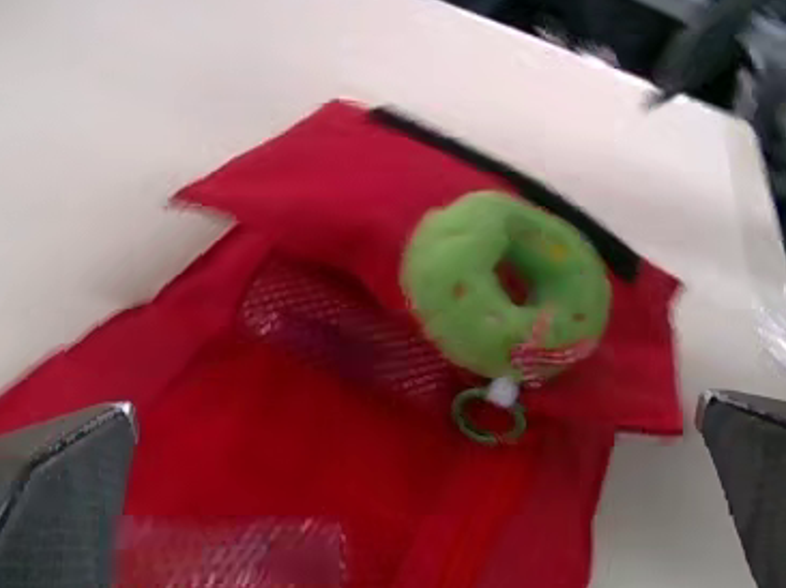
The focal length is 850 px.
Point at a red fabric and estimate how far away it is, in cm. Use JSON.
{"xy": [318, 192], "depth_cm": 27.5}
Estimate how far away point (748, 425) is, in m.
0.093
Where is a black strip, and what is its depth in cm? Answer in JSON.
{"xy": [619, 256], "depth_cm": 29.4}
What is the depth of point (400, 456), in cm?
26.8
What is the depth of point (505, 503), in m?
0.265
